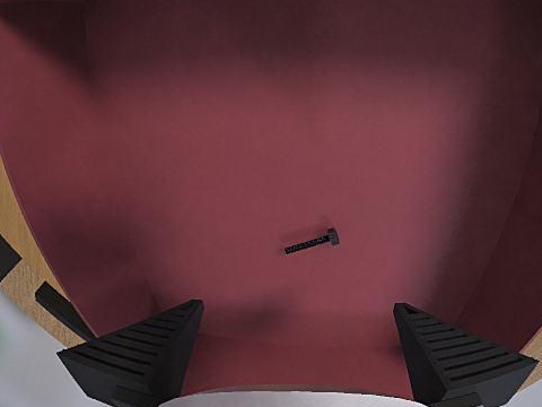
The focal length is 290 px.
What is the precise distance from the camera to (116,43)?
120 millimetres

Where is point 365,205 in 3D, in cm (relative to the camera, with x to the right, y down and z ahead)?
(5.0, 0.1, 14.6)

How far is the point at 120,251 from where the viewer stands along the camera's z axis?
178 mm

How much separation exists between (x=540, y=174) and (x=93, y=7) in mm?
259

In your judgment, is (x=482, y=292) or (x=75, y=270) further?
(x=482, y=292)

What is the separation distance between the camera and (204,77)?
0.407 ft

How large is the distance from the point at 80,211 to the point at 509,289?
0.26 metres

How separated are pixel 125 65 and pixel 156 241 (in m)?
0.11

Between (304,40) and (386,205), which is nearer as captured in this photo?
(304,40)

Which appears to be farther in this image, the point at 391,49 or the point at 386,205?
the point at 386,205

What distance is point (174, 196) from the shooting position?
6.41 inches

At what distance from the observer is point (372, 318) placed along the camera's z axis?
0.19 meters

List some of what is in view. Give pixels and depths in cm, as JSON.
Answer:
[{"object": "bolt", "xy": [315, 241], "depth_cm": 15.6}, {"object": "bin", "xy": [314, 121], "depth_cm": 12.7}]

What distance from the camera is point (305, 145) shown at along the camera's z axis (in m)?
0.13

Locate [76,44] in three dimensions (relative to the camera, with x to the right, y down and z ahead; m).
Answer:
(-0.108, -0.083, 0.114)

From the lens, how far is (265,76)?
4.71 inches

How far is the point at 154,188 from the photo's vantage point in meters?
0.16

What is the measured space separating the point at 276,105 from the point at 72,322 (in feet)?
4.94
